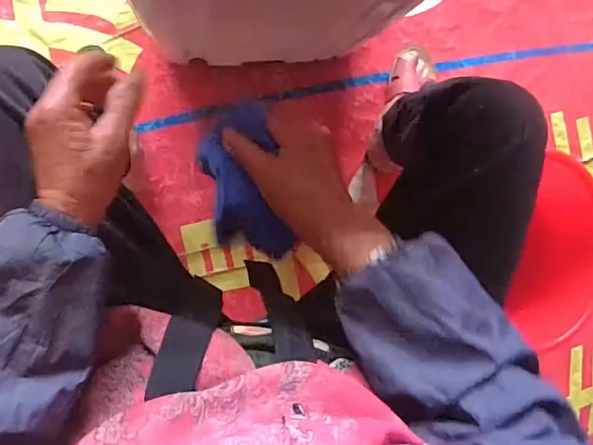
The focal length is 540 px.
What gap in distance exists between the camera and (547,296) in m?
0.788

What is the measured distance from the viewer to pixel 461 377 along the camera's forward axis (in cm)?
32.4

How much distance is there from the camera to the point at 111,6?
890mm

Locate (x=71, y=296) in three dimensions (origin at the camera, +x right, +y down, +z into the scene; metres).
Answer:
(-0.138, 0.046, 0.310)

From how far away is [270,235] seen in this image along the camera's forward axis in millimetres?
460

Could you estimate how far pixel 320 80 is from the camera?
100.7 centimetres

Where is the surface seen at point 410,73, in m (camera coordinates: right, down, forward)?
(0.217, -0.268, 0.951)

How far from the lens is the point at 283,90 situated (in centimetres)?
101.6

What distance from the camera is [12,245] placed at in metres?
0.295

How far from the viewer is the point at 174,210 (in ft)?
3.105

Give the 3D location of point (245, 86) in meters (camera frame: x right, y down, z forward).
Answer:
(-0.090, -0.259, 1.006)

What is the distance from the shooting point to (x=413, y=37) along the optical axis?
994 mm

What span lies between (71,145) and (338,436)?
23.6 cm
